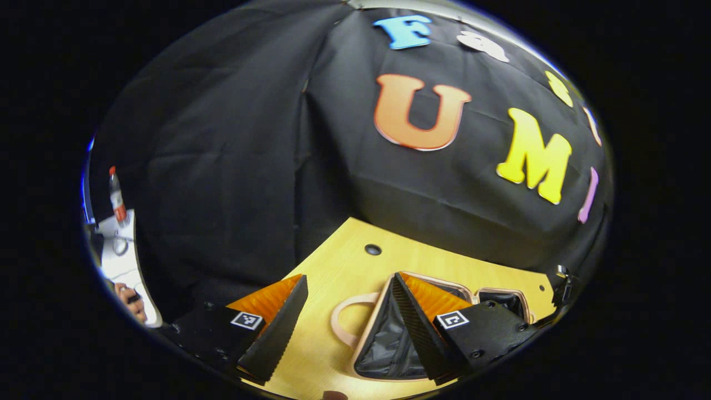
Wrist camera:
- more distant of the point at [287, 138] / the point at [443, 308]: the point at [287, 138]
- the point at [325, 110] camera distance: 20.5 inches
- the point at [361, 222] z-depth: 24.5 inches
- depth of the point at [365, 255]: 17.7 inches
